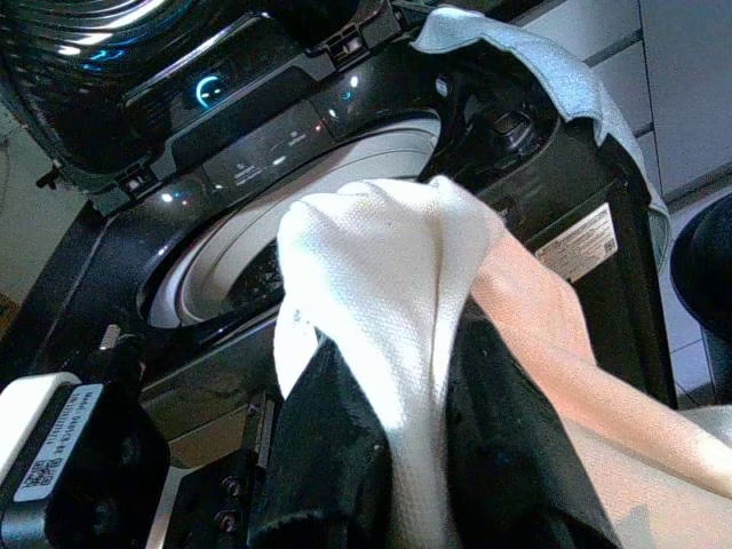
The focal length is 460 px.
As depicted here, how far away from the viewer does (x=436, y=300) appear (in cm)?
7.3

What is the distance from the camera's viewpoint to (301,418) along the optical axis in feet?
0.20

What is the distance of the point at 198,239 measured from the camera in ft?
2.28

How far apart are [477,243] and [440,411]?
3.6 cm

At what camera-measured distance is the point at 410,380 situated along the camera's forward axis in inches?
2.48

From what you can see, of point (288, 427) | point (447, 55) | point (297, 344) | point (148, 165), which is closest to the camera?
point (288, 427)

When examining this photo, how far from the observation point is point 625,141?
34.7 cm

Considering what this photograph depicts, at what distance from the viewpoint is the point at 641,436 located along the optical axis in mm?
108

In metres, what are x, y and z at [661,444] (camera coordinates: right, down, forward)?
(0.070, 0.041, 0.108)

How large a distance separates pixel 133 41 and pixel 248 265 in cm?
34.3

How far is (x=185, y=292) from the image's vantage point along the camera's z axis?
2.149 feet

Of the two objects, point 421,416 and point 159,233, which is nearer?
point 421,416

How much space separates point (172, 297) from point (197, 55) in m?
0.32

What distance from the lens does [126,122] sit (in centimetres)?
61.6

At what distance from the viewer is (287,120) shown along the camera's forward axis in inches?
25.43

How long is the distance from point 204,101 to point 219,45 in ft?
0.25

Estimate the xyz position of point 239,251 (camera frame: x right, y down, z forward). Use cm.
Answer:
(-20.2, -2.8, 74.2)

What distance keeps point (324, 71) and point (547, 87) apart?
0.35 meters

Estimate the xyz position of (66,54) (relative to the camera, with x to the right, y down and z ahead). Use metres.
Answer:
(-0.354, -0.254, 0.548)

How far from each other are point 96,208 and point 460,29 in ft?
1.85

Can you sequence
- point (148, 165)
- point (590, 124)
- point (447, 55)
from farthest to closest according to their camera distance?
1. point (148, 165)
2. point (447, 55)
3. point (590, 124)

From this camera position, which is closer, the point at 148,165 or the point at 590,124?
the point at 590,124

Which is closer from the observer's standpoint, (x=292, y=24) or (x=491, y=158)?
(x=491, y=158)
